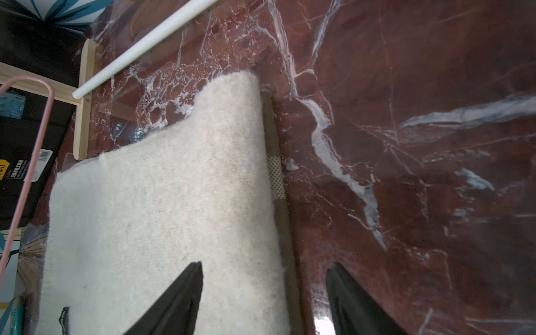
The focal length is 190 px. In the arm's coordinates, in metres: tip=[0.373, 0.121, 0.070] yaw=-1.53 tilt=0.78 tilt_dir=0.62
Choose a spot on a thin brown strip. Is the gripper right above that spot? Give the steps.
Thin brown strip: at (278, 174)
Where the gripper would land: (299, 247)
Offset right in the picture ≈ -0.012 m
Offset up in the picture ≈ 0.053 m
Picture right, in the arm's axes = (cos(yaw), sin(yaw)) = (cos(-1.53), sin(-1.53)) = (0.041, -0.999)
Picture up, in the arm's axes = (-sin(yaw), cos(yaw)) = (0.999, 0.041)
Move = offset right * picture right + offset up * picture up = -0.012 * (0.041, -0.999) + 0.053 * (0.999, 0.041) = (0.052, 0.014) m
Goal = tip + move = (0.373, 0.121) + (0.052, 0.014) = (0.425, 0.135) m
Distance to move = sqrt(0.052^2 + 0.014^2) = 0.054 m
Lined up (within 0.02 m)? 0.054 >= 0.02, so no
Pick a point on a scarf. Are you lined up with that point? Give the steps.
Scarf: at (160, 203)
Where the gripper would land: (299, 247)
Offset right in the picture ≈ -0.139 m
Offset up in the picture ≈ 0.029 m
Picture right, in the arm's axes = (cos(yaw), sin(yaw)) = (cos(-1.53), sin(-1.53)) = (0.041, -0.999)
Picture up, in the arm's axes = (-sin(yaw), cos(yaw)) = (0.999, 0.041)
Move = offset right * picture right + offset up * picture up = -0.139 * (0.041, -0.999) + 0.029 * (0.999, 0.041) = (0.023, 0.140) m
Goal = tip + move = (0.373, 0.121) + (0.023, 0.140) = (0.396, 0.261) m
Distance to move = sqrt(0.023^2 + 0.140^2) = 0.142 m
Lined up (within 0.02 m)? 0.142 >= 0.02, so no
